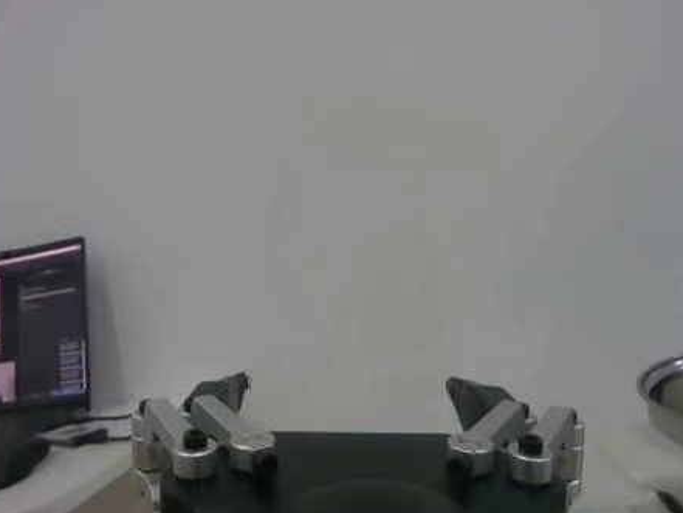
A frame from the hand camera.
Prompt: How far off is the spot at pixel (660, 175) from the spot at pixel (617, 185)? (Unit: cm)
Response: approx. 4.8 cm

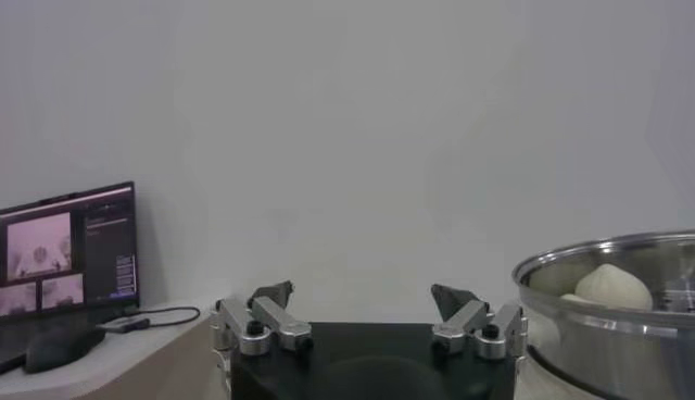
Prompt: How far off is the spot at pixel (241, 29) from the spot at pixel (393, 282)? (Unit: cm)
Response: approx. 58.8 cm

